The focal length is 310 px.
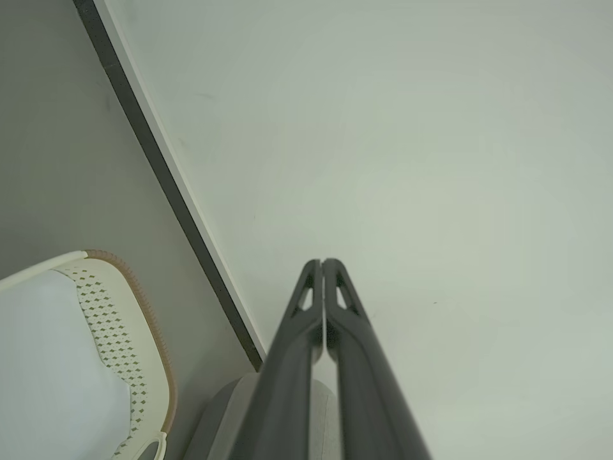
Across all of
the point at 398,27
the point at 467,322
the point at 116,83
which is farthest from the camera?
the point at 467,322

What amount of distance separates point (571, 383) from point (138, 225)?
1246 mm

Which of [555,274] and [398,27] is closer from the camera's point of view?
[398,27]

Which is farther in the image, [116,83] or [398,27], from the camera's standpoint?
[116,83]

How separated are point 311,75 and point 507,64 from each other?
0.357 meters

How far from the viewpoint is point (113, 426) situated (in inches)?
17.62

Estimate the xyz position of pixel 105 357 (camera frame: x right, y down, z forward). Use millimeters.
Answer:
(-316, 201, 483)

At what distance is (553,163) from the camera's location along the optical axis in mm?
607

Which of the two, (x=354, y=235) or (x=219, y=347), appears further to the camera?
(x=219, y=347)

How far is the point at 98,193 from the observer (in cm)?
58.8

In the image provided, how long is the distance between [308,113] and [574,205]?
23.61 inches

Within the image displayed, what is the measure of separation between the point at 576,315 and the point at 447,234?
42.8cm

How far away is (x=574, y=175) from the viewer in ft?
2.005

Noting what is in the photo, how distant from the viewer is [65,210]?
522 millimetres

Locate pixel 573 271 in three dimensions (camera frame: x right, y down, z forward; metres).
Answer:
(0.641, 0.099, 0.703)

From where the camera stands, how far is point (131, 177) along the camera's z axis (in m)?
0.677

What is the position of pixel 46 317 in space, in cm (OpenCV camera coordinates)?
(-35.1, 11.8, 41.4)

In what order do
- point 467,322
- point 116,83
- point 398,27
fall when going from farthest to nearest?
point 467,322 → point 116,83 → point 398,27

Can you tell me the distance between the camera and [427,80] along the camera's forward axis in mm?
578

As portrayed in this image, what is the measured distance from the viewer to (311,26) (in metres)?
0.567

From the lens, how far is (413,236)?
0.723 metres

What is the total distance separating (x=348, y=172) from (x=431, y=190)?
0.182 meters

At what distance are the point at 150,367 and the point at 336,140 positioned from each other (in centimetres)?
53.4
